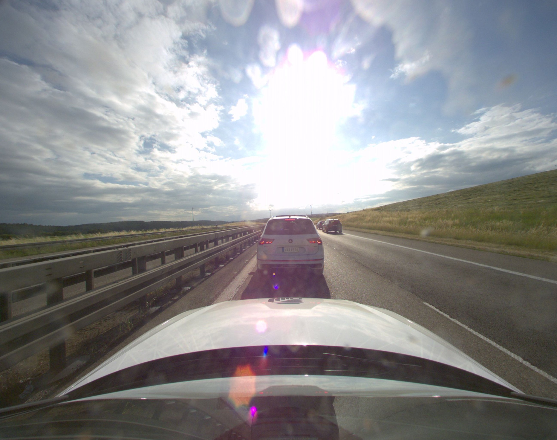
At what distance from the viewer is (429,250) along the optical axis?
997 centimetres

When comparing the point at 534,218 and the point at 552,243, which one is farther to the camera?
the point at 534,218

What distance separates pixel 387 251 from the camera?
31.8ft

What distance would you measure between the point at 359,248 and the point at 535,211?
2347cm

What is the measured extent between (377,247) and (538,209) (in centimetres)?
2238

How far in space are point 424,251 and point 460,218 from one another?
2165 centimetres

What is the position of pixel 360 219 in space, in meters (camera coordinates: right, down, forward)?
(19.39, 0.25, 51.45)

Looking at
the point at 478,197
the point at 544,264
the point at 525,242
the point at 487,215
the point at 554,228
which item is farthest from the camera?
the point at 478,197

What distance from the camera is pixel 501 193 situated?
41410mm

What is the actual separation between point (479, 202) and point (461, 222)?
767 inches

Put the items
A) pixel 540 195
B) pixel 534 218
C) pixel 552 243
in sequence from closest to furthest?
pixel 552 243 → pixel 534 218 → pixel 540 195

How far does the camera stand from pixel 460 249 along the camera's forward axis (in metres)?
10.1

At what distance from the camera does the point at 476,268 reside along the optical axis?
6.29 metres

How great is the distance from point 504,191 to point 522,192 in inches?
293

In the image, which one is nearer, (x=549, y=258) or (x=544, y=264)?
(x=544, y=264)

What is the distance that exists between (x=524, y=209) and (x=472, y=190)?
139ft

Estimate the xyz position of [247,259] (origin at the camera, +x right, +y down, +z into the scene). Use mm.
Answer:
(-1399, 1607, 8298)

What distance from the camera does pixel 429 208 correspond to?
46.6 metres

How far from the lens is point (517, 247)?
35.4ft

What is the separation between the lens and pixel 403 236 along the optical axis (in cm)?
1929

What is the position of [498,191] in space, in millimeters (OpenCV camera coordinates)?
(46937, -5853, 45219)

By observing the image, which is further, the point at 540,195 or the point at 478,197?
the point at 478,197

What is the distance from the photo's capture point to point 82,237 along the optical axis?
16749 millimetres
